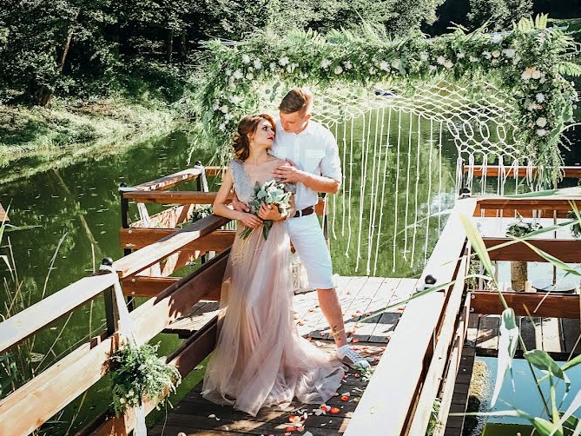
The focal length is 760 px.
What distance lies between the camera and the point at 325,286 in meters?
4.27

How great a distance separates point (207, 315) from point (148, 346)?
2592 mm

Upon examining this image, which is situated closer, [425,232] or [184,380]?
[184,380]

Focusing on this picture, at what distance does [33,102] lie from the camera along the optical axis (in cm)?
2353

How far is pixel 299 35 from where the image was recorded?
21.7ft

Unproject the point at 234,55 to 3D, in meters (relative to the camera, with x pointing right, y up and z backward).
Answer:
(-0.48, 1.42, -6.71)

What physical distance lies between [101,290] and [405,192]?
11001 mm

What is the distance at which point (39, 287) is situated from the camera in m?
9.21

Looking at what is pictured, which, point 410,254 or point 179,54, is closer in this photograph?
point 410,254

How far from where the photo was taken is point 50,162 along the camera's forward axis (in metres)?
18.8

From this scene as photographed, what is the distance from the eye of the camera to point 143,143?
2229cm

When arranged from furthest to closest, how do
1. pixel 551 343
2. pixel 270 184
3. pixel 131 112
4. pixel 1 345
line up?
pixel 131 112
pixel 551 343
pixel 270 184
pixel 1 345

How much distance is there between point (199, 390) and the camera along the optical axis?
4325 mm

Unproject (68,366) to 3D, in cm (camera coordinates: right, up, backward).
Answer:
(-86, -57, -298)

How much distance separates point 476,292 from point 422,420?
2747 millimetres

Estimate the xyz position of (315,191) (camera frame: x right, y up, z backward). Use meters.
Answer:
(0.14, 0.15, -4.27)

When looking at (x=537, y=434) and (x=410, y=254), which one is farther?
(x=410, y=254)

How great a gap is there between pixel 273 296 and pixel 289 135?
0.90 meters

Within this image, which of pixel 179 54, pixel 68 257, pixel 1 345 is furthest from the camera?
pixel 179 54

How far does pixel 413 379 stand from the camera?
192 centimetres

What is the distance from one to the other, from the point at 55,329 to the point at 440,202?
647 centimetres

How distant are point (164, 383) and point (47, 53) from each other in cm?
2146

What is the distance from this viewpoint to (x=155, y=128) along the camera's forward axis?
26.1m
